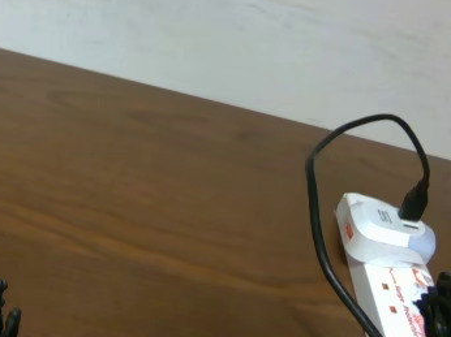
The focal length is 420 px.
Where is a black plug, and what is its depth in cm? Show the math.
Position in the image: (415, 202)
Edges: (407, 220), (423, 183)
Apparent size = sqrt((423 - 407)^2 + (220 - 183)^2) = 40 px
True size: about 3.3 cm
Depth = focal length * true size / apparent size = 420 * 3.3 / 40 = 34.6 cm
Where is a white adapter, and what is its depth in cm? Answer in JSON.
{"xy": [389, 242], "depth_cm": 32.5}
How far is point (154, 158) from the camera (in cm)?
44.6
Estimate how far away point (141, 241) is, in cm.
33.8
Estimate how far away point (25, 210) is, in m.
0.34
